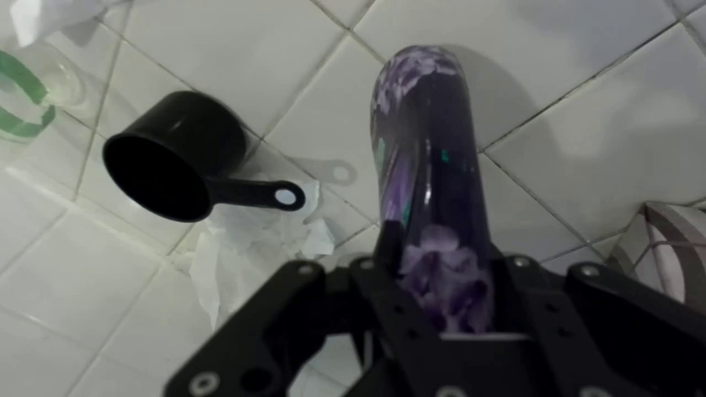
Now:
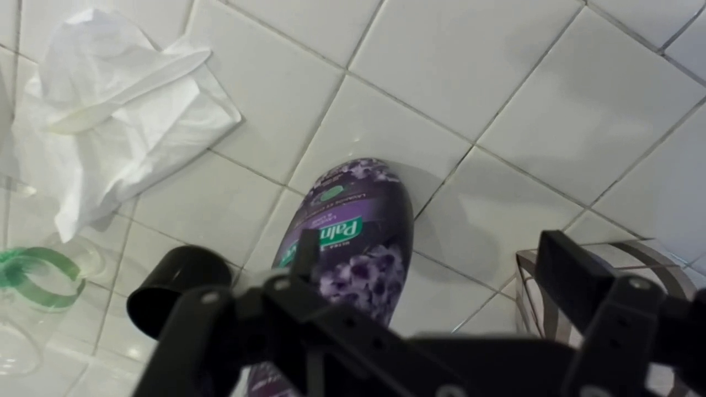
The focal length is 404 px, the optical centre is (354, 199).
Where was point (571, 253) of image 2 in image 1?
on the gripper
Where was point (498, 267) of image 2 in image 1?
[604, 216]
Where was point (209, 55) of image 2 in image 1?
out of view
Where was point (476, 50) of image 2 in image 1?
out of view
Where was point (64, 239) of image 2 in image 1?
[22, 41]
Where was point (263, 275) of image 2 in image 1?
[287, 155]
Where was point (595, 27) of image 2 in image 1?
out of view
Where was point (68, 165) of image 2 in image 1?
out of view
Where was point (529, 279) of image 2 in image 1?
[661, 242]
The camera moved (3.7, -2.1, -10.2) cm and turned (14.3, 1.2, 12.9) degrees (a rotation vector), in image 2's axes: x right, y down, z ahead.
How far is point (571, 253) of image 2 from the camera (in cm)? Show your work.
Match in image 1: it moves with the camera, so can't triangulate
Depth by eye ~ 13.7 cm
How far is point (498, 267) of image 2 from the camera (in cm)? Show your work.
Match in image 1: (604, 216)
Lens distortion: small
Without the rotation = (604, 216) rotated by (-14.3, -1.2, -12.9) degrees = (607, 261)
Shift in x = 607 - 498 = 109 px
Pixels from centre = 607 - 354 = 253 px
Depth = (focal length * move right - pixels from centre * move ahead) / shift = (404 * 3.7 - 253 * (-10.2)) / 109 = (1494.8 - (-2580.6)) / 109 = 4075.4 / 109 = 37.4 cm
